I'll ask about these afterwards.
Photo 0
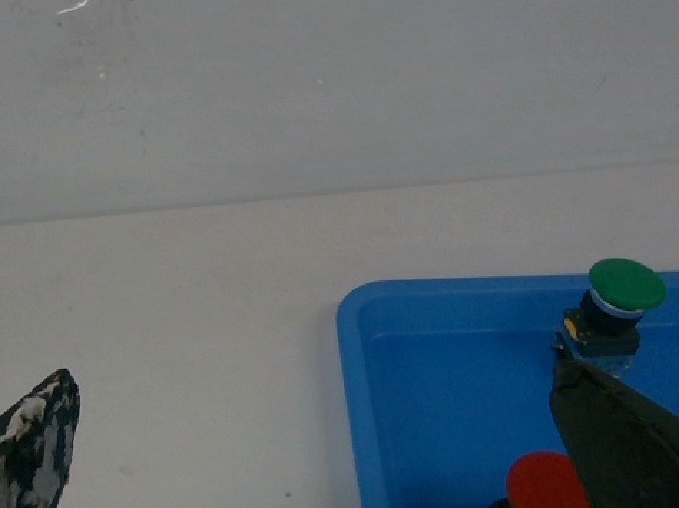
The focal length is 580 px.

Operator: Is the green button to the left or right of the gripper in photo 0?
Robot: Right.
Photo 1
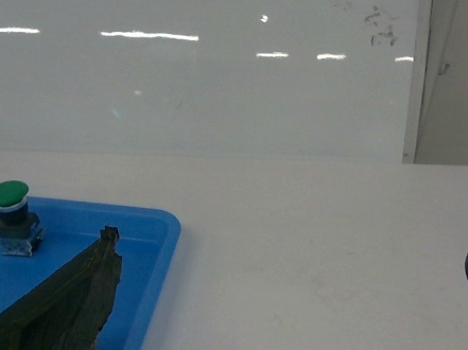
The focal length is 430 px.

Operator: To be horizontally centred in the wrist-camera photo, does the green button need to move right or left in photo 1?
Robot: Right.
